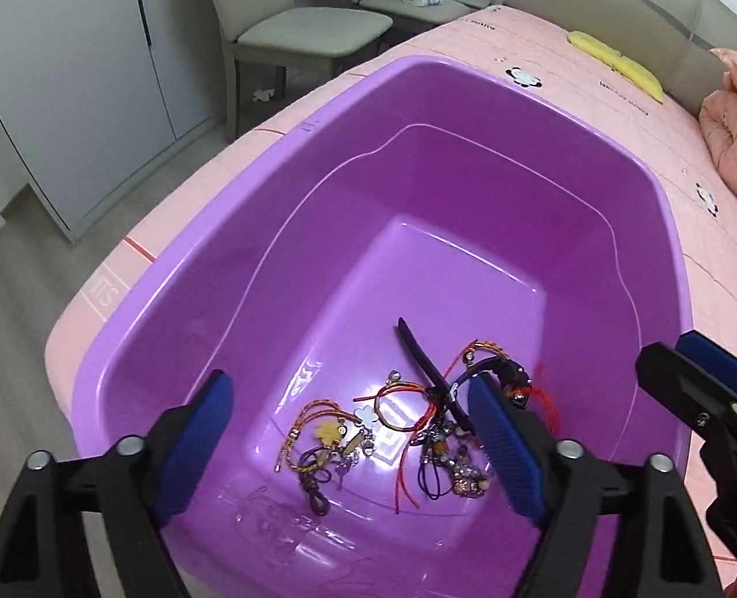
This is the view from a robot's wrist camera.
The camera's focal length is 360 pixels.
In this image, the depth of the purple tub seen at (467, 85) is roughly 10.0 inches.
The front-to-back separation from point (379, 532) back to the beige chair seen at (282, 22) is 22.3 inches.
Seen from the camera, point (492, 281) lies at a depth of 14.2 inches.
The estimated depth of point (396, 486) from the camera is 10.1 inches.
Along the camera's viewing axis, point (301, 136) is 6.7 inches out.
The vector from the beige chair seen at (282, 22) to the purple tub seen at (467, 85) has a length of 35.9 inches.
